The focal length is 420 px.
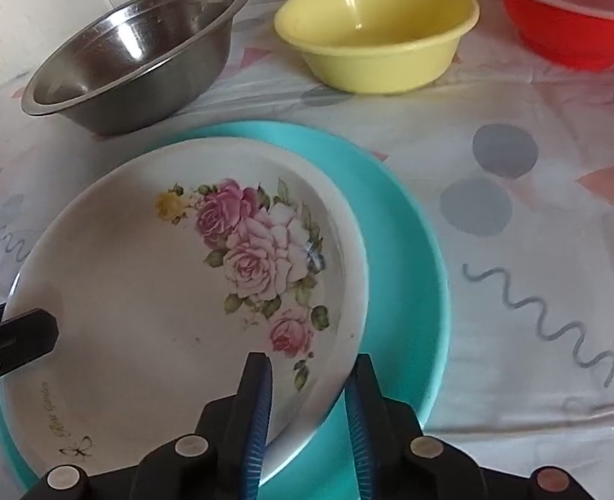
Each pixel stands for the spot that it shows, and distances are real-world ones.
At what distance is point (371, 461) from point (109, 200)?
0.530 ft

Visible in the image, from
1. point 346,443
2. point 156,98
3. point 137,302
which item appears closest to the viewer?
point 346,443

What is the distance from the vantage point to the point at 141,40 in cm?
29.6

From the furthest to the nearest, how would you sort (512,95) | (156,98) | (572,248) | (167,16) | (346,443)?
(167,16)
(156,98)
(512,95)
(572,248)
(346,443)

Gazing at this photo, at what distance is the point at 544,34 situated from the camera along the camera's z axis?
0.632 ft

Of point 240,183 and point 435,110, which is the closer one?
point 240,183

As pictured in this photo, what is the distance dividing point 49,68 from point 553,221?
0.342 metres

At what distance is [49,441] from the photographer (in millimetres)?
124

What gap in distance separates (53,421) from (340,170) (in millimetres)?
156

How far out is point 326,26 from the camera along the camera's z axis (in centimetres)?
24.3

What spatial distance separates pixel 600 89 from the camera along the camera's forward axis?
189 millimetres

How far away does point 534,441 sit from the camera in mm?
109

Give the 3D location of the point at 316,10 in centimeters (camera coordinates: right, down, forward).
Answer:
(0.6, -15.1, 23.7)

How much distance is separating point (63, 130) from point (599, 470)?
1.249 feet

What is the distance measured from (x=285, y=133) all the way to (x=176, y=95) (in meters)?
0.086

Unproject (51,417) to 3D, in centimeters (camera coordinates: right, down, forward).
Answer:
(-9.9, 6.5, 13.4)

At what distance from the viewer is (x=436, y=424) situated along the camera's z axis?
0.398 ft

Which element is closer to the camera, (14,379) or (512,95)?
(14,379)

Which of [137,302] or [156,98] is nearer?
[137,302]

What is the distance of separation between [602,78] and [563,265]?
0.147 metres

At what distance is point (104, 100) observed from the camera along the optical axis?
0.673 ft

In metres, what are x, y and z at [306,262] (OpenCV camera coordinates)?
(0.000, 0.004, 0.153)

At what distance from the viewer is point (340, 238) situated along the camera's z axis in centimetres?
13.1
